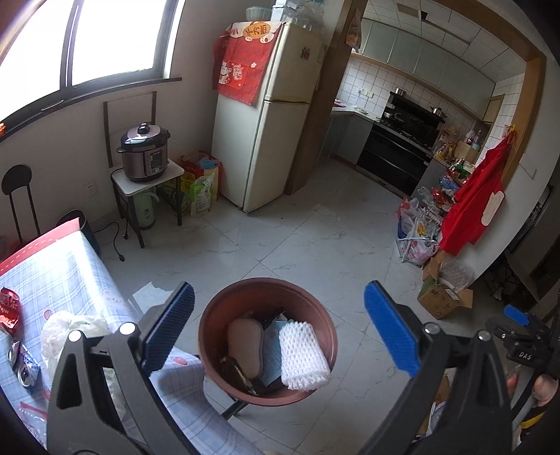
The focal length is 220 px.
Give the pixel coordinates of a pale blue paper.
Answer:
[273, 350]

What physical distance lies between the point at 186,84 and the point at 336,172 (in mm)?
2065

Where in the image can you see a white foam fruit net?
(303, 355)

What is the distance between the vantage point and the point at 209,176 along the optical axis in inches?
56.13

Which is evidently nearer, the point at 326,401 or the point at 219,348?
the point at 219,348

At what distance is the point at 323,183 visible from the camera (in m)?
2.344

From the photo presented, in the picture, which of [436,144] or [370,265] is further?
[436,144]

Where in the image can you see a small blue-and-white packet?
[26,368]

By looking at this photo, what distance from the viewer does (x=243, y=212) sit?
5.416 feet

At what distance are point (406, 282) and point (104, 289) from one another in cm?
186.0

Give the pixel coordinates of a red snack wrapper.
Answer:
(9, 310)

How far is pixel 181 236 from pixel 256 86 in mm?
1056

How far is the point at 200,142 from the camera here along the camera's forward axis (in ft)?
5.157

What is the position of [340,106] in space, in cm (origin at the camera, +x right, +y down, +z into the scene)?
(77.6, -152.6, 242.1)

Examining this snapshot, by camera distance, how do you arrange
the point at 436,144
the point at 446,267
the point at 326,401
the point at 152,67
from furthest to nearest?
the point at 436,144, the point at 446,267, the point at 152,67, the point at 326,401

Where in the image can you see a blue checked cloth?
[70,273]

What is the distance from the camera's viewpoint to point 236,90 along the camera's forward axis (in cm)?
115.0

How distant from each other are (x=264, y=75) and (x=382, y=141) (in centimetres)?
208.6

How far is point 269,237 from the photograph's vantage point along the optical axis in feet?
4.990

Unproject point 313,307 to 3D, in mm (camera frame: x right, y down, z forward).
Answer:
(70, 172, 422)

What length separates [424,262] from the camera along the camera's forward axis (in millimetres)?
1626

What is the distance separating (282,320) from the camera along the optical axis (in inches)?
17.61

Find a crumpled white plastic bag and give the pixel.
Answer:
(68, 331)
